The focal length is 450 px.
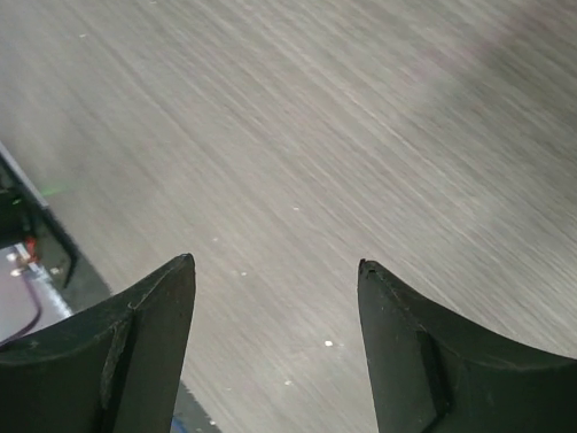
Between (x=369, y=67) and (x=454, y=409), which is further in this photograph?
(x=369, y=67)

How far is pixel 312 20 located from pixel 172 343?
0.191 metres

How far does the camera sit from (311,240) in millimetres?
289

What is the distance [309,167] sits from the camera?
0.273m

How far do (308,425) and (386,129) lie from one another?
0.239m

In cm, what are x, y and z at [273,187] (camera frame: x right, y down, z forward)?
(-1.0, -1.9, 29.5)

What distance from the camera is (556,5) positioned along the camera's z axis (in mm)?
179

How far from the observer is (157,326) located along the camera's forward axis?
107mm

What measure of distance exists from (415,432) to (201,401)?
0.388 m

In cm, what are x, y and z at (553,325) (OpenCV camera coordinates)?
(12.8, 5.3, 21.7)

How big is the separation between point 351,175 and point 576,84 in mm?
115

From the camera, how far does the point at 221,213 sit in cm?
33.1

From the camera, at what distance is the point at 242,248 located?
330 millimetres

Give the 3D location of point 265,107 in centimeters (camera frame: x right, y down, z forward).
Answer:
(-1.4, -6.8, 27.9)

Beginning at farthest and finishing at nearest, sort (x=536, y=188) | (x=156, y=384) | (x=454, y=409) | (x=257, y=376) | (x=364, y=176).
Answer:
(x=257, y=376), (x=364, y=176), (x=536, y=188), (x=156, y=384), (x=454, y=409)

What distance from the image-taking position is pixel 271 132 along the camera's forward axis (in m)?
0.282

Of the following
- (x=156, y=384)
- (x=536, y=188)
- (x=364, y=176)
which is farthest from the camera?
(x=364, y=176)

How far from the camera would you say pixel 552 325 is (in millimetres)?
218

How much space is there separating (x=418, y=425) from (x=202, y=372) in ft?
1.189

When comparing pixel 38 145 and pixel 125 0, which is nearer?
pixel 125 0

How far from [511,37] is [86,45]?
1.059 feet

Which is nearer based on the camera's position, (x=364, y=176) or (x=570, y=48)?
(x=570, y=48)

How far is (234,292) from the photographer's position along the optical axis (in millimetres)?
351
